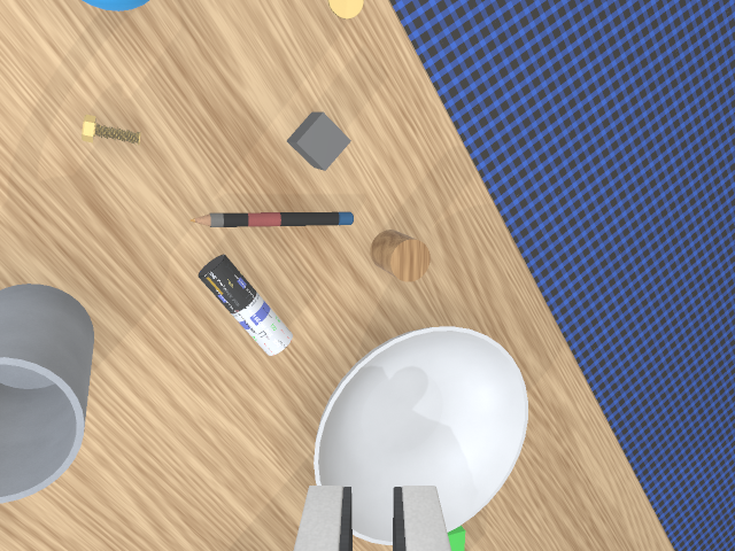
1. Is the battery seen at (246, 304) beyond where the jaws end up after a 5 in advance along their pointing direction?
yes
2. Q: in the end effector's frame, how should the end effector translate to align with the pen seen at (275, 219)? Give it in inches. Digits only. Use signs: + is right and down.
-2.4, -0.3
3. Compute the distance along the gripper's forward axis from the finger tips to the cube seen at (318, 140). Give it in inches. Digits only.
9.5
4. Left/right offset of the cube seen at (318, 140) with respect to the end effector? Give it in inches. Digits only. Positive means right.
-1.3
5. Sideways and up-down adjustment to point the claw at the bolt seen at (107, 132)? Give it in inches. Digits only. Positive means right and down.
-5.7, -2.5
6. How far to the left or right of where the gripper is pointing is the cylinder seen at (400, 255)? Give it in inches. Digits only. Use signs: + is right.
0.7
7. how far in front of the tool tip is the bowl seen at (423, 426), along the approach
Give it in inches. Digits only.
10.5
